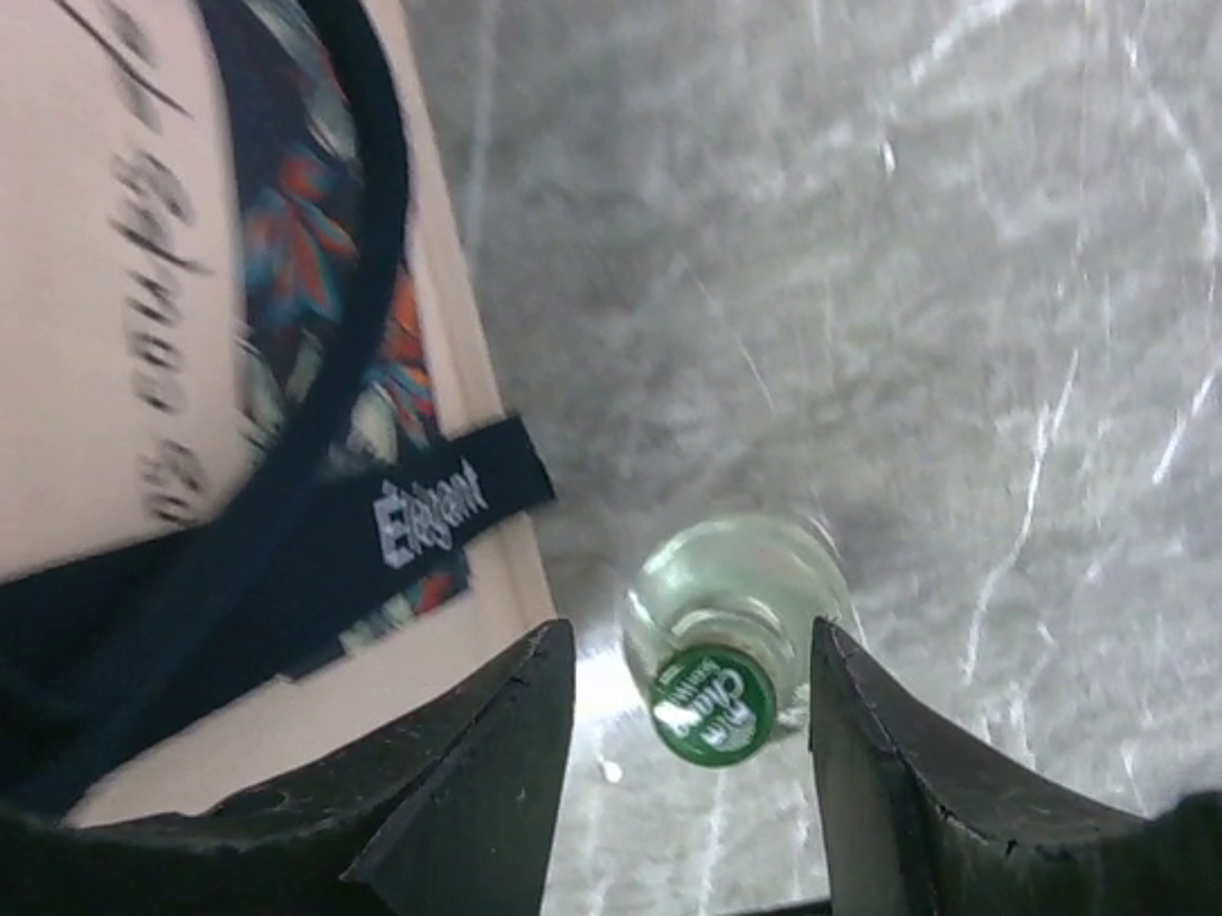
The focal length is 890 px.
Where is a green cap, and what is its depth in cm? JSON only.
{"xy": [714, 698], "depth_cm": 18.4}
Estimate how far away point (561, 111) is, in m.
0.334
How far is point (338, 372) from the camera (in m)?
0.204
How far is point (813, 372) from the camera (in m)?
0.339
